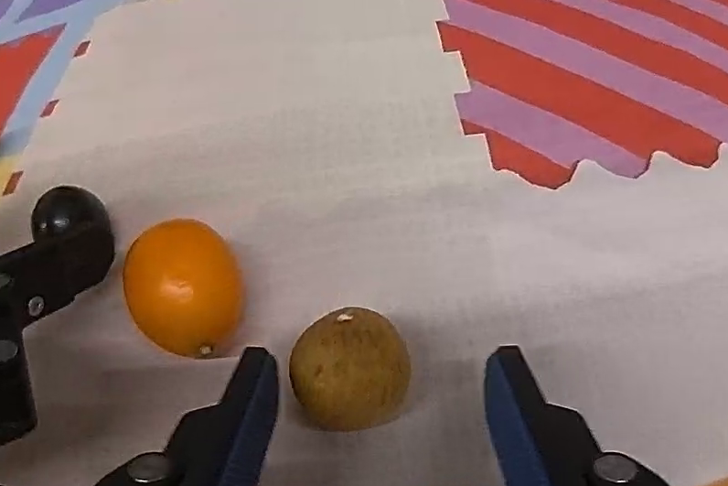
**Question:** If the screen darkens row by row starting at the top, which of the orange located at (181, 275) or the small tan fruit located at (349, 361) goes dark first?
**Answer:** the orange

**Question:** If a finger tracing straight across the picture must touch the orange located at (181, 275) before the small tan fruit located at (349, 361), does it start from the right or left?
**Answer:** left

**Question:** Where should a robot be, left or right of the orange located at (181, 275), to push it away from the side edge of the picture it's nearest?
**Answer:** left

